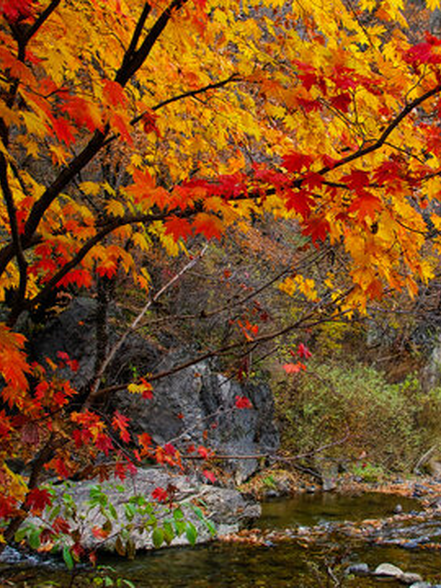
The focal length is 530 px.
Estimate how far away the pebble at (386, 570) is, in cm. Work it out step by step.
Opposite edges: (374, 569), (403, 573)
Physical size ≈ 28.7 cm
Size in the image = √((403 − 374)² + (573 − 569)²) = 29 px
Distance = focal length × physical size / size in the image = 530 × 28.7 / 29 = 524.5 cm
